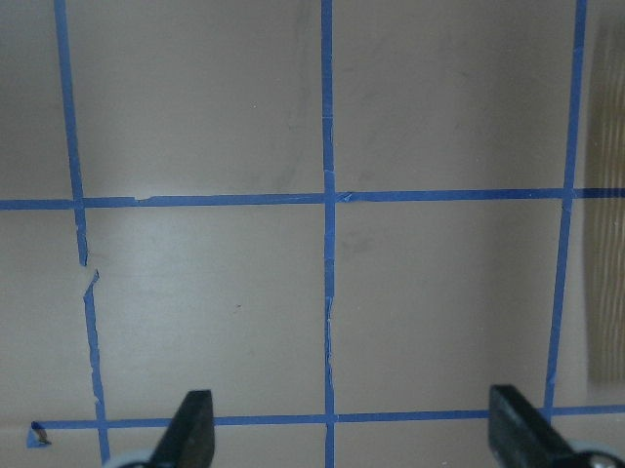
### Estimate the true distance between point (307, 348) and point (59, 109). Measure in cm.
33.6 cm

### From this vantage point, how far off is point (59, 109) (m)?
0.426 m

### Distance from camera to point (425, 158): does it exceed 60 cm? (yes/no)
No

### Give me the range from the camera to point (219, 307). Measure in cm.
46.6 cm

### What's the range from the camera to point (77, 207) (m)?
0.444 m

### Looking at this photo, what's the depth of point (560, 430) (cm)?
50.2 cm

